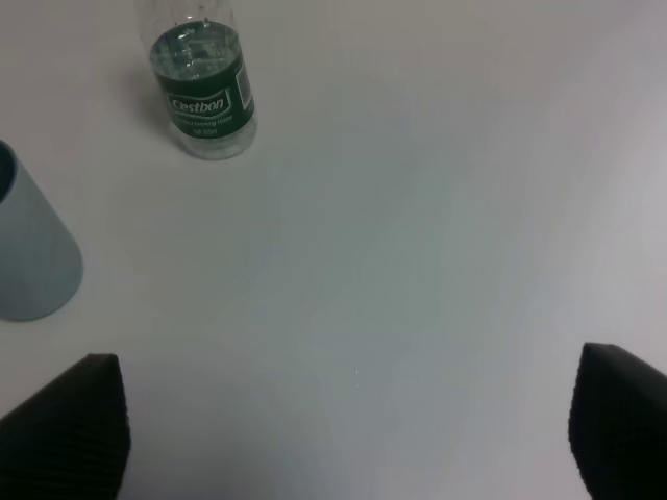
the bottle horizontal offset from tool tip ... Left 8.5cm
TCP to the bottle along tool axis ... 28.4cm
Wrist image vertical direction from the tool axis for the bottle ... Up
